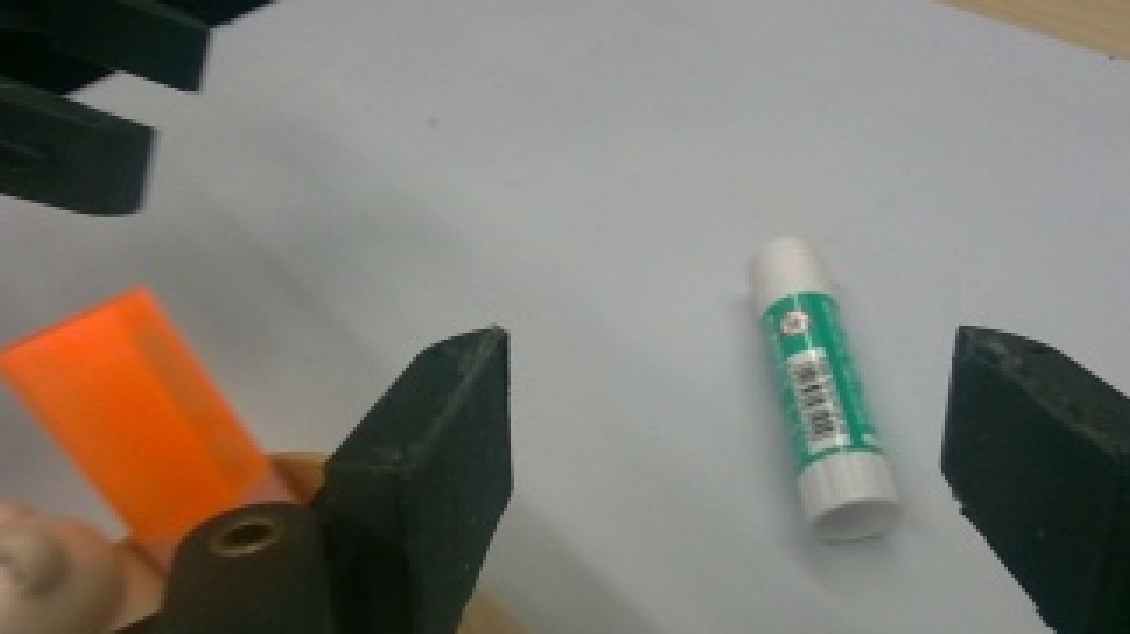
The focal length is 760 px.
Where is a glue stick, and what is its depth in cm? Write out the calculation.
Location: (844, 485)
Endpoints: (782, 400), (859, 378)
Span in pixels = sqrt((859 - 782)^2 + (400 - 378)^2) = 80 px
Physical span: about 2.2 cm
Depth = focal length * physical span / span in pixels = 760 * 2.2 / 80 = 20.9 cm
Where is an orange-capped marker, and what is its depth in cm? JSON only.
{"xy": [106, 376], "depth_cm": 11.9}
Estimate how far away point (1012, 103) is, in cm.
32.2
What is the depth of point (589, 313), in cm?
26.9
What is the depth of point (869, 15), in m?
0.377
